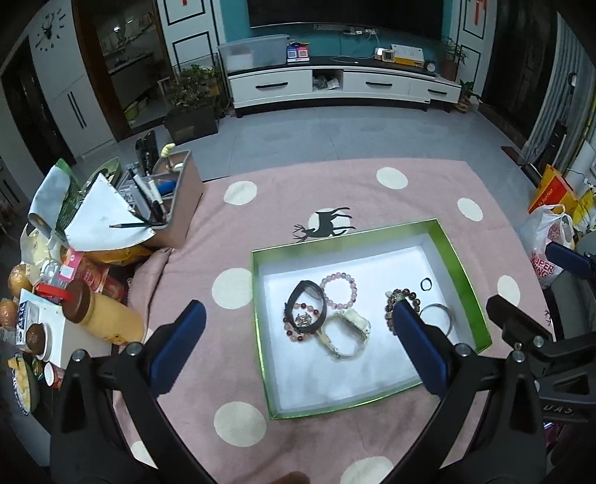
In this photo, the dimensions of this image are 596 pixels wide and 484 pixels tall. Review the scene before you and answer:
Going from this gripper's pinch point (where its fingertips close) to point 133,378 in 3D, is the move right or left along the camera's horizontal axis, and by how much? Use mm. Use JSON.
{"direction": "left", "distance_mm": 53}

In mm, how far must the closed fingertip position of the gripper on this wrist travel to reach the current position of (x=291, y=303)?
183

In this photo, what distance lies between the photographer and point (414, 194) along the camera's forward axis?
0.434 m

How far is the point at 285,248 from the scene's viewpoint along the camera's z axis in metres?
0.292

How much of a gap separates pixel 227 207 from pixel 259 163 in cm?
89.1

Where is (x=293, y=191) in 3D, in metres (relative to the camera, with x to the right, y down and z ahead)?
(-0.009, -0.090, 0.451)

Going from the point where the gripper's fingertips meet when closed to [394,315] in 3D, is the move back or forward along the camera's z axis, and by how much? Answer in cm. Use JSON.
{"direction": "back", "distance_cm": 2.5}

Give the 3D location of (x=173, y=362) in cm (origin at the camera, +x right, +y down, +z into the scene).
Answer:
(-5.0, 5.1, 7.2)

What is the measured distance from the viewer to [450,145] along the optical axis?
1.340 m

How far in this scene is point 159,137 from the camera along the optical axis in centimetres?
162.6

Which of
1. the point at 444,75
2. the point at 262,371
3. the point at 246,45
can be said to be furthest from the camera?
the point at 444,75

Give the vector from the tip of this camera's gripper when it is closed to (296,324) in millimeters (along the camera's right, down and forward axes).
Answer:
(-2, 83, 159)

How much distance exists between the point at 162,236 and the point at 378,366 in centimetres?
39.5

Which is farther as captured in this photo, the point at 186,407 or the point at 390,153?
the point at 390,153

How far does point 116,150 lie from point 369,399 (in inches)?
103.93

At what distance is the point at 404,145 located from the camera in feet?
4.319

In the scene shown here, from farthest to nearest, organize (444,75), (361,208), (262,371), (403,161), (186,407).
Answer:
(444,75) > (403,161) > (361,208) > (186,407) > (262,371)

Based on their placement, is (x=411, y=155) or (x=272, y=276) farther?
(x=411, y=155)

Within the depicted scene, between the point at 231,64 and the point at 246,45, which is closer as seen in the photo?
the point at 246,45

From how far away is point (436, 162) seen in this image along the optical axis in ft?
1.613

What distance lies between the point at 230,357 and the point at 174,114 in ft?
5.704

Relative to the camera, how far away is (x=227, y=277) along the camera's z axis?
34.9cm

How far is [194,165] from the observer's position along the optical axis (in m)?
0.418

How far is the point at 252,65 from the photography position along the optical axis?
4.193 ft

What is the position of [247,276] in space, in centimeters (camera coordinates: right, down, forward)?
(-7.9, 6.2, 34.9)

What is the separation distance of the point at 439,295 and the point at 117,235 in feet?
1.686

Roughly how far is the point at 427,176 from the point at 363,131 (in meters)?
1.114
